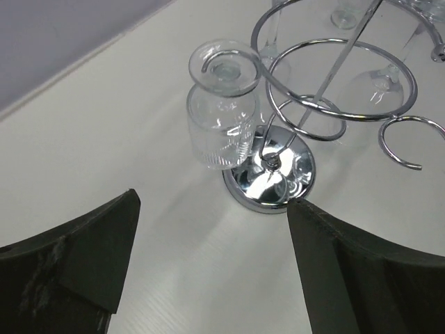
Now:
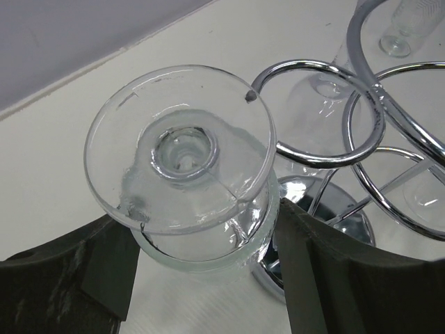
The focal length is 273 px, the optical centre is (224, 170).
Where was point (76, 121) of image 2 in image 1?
[91, 95]
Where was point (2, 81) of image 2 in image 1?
[33, 67]
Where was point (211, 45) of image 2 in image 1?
[192, 27]
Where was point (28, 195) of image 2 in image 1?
[65, 150]
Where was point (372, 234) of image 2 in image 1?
[312, 162]
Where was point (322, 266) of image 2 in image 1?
on the gripper
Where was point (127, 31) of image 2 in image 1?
[123, 20]
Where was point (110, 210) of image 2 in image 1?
moved
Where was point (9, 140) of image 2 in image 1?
[44, 112]
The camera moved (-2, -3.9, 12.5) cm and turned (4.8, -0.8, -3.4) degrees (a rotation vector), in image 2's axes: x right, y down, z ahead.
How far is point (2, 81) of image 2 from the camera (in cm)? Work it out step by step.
Match in image 1: (33, 67)
Lens distortion: small
With the camera's turn undone = (33, 67) rotated by (-4.8, 0.8, 3.4) degrees = (49, 83)
Disparity in x = 49 - 2 = 47 px
Pixels from centre = 49 - 224 = -175 px
Depth = (focal length * move right - pixels from centre * move ahead) / disparity = (273 * (-2) - (-175) * 12.5) / 47 = (-546 - (-2187.5)) / 47 = 1641.5 / 47 = 34.9 cm
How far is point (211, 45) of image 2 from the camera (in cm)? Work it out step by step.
Match in image 1: (192, 27)
Lens distortion: small
With the camera's turn undone = (192, 27) rotated by (-4.8, 0.8, 3.4) degrees = (205, 54)
Disparity in y = 54 - 45 = 9 px, too small to triangulate
Depth by eye ~ 44.9 cm
